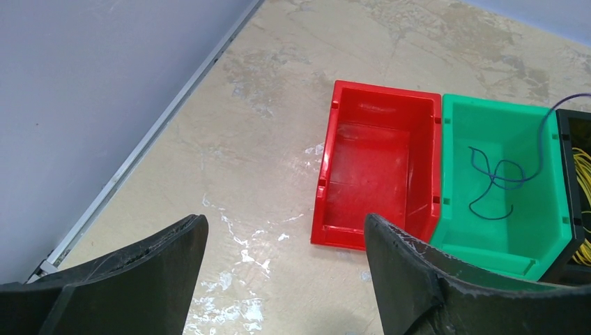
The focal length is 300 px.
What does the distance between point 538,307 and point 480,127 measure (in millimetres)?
373

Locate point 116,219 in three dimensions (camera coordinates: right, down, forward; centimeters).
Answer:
(-23.1, 6.1, 37.2)

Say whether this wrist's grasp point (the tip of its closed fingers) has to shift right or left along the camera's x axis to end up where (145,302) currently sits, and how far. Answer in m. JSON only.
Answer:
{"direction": "left", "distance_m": 0.038}

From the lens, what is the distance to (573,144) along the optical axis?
1.179 feet

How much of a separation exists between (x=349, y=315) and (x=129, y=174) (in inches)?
12.79

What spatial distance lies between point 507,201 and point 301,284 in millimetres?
268

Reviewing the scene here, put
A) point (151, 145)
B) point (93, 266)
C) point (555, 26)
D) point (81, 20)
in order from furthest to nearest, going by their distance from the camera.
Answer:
1. point (555, 26)
2. point (151, 145)
3. point (81, 20)
4. point (93, 266)

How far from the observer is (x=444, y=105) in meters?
0.325

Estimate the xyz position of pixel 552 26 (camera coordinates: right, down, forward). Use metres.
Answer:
(0.385, -0.219, 0.452)

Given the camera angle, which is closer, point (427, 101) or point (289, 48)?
point (427, 101)

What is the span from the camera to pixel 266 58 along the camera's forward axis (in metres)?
0.448

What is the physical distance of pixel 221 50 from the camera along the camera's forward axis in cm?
46.3

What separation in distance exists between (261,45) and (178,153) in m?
0.205

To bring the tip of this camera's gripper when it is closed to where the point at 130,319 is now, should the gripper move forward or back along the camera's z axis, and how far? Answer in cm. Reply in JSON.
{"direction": "back", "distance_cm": 6.7}

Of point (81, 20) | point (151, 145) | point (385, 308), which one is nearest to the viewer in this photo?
point (385, 308)

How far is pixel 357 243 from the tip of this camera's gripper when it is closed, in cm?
19.4

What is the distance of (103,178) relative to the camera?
0.413 meters

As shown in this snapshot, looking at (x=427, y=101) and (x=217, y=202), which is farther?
(x=217, y=202)

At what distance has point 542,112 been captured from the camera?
32.0cm

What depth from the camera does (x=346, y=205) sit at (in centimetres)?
37.1

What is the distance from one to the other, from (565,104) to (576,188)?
0.622 feet

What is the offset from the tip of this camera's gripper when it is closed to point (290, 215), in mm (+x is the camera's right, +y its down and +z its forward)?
(-4, 30, 221)

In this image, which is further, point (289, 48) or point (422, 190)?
point (289, 48)

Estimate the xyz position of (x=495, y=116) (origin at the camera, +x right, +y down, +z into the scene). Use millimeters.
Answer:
(222, -61, 338)

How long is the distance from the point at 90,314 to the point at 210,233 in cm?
30.8

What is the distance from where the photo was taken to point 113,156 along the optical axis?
0.412 metres

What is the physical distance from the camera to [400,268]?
0.097 meters
